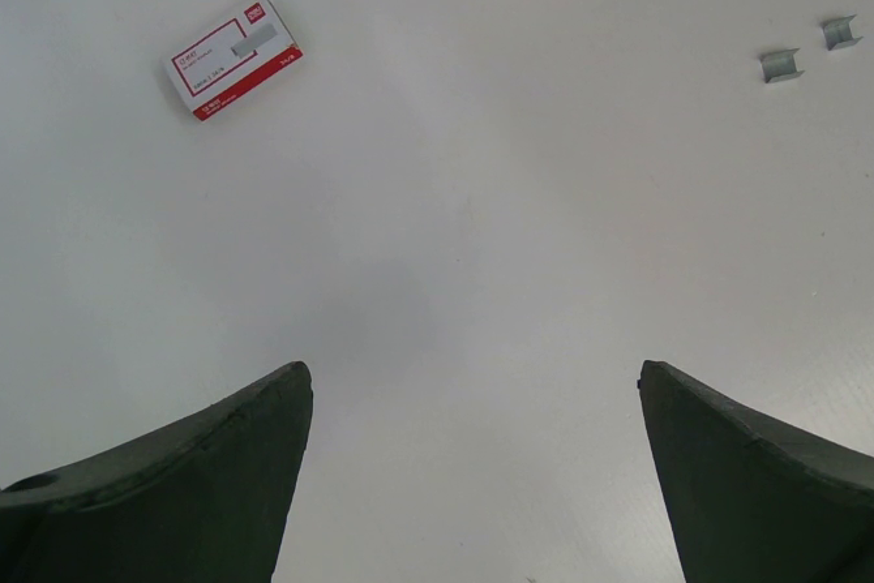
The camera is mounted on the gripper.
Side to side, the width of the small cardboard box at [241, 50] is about 4.1 centimeters.
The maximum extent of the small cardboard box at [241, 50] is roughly 6.8 centimeters.
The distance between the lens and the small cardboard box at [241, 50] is 30.3 centimeters.
